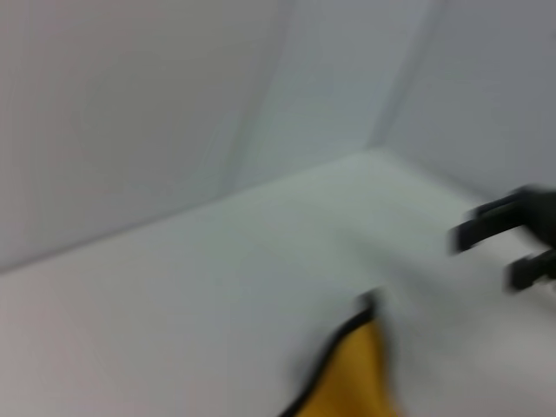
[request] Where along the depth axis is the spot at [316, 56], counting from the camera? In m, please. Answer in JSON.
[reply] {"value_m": 0.579}
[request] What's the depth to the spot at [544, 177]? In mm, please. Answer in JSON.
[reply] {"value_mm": 820}
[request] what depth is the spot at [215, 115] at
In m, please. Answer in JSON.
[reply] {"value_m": 0.486}
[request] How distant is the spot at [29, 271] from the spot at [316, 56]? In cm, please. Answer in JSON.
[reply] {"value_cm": 36.3}
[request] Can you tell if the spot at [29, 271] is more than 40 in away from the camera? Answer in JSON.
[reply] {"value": false}
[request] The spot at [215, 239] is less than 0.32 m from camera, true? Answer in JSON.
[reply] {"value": false}
